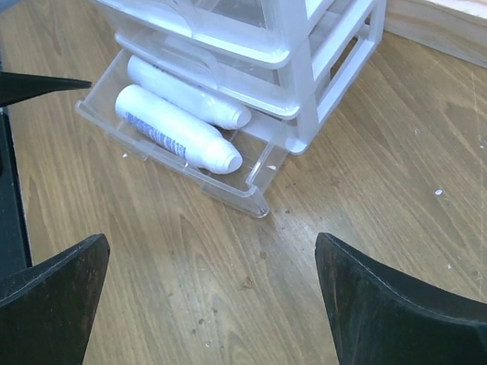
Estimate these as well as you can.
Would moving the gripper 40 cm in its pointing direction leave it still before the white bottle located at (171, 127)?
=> Nope
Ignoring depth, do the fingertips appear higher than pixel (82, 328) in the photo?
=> Yep
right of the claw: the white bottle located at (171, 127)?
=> Nope
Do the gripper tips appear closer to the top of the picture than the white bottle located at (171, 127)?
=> Nope
